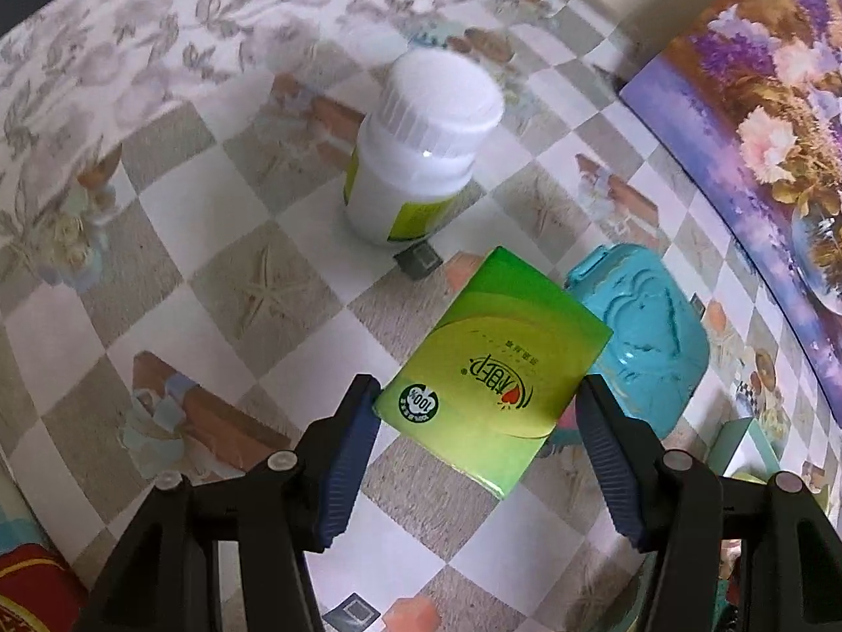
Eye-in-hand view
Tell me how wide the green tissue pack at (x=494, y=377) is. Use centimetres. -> Roughly 4 centimetres
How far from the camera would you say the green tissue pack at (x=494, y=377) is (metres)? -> Roughly 0.11 metres
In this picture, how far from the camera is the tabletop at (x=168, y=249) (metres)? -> Roughly 0.17 metres
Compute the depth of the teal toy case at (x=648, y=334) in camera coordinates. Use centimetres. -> Roughly 16 centimetres
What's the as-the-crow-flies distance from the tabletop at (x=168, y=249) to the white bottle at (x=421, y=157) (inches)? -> Roughly 6 inches
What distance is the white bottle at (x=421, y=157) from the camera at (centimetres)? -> Roughly 16 centimetres
